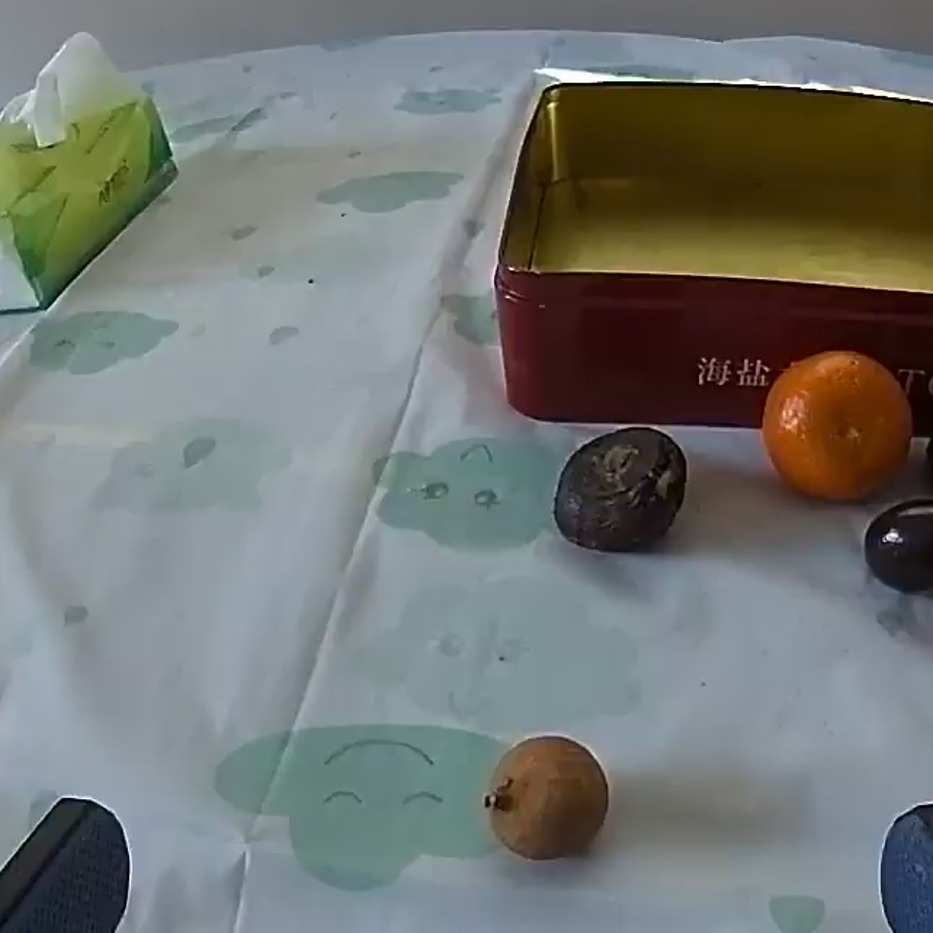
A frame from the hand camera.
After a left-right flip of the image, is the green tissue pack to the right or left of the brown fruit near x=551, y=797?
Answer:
right
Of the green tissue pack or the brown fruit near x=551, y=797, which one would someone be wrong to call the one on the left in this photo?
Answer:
the brown fruit
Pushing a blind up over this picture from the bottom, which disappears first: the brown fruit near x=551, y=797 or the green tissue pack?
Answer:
the brown fruit
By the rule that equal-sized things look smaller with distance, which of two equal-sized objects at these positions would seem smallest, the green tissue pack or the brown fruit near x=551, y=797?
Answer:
the green tissue pack
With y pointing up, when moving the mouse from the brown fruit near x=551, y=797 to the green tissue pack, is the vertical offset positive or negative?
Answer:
positive
